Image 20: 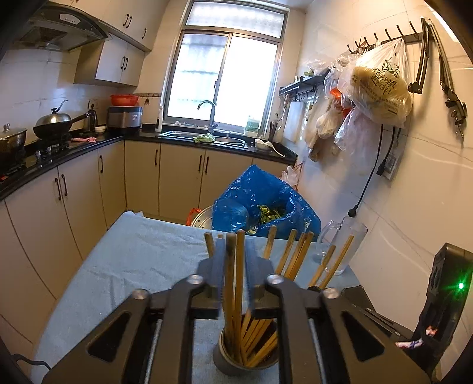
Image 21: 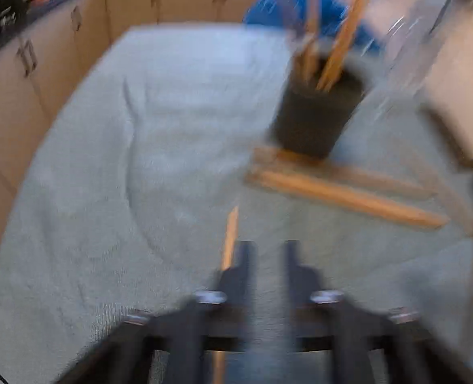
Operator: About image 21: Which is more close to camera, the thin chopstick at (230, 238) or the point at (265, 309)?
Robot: The point at (265, 309).
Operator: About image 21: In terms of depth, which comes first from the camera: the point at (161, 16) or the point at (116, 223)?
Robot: The point at (116, 223).
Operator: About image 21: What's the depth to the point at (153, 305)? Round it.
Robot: About 17cm.
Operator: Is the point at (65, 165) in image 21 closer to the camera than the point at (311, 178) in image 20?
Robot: Yes.
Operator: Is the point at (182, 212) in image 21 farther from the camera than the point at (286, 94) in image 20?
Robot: No.
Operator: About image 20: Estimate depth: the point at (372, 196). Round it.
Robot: About 54cm.
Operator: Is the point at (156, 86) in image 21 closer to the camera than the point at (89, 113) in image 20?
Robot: Yes.
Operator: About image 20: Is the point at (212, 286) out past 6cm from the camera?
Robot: Yes.
